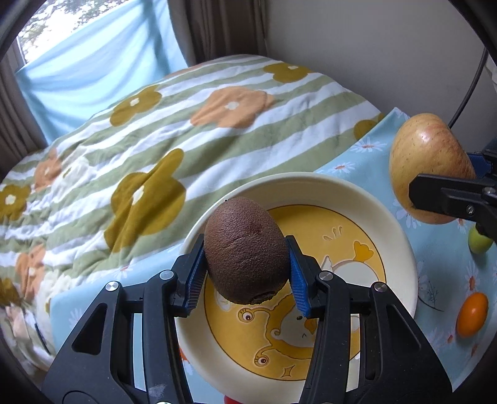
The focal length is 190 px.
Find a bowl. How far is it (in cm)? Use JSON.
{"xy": [252, 352], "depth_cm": 11.0}
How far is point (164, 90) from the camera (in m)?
0.704
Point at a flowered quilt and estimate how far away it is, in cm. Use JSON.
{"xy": [120, 188], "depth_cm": 45.8}
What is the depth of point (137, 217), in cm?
38.4
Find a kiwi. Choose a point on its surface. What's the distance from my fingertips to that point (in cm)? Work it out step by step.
Where the fingertips would meet: pixel (246, 239), depth ≈ 13.1 cm
Kiwi: pixel (245, 249), depth ≈ 9.0 cm
Ahead = object depth − fingertip depth = 9.0 − 13.1 = -4.1 cm
Right of the fingertips ≈ 0.0 cm
Down from the fingertips ≈ -0.6 cm
Straight-line distance = √(ahead² + right² + down²) = √((-4.1)² + 0.0² + (-0.6)²) = 4.1 cm
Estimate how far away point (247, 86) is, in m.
0.680
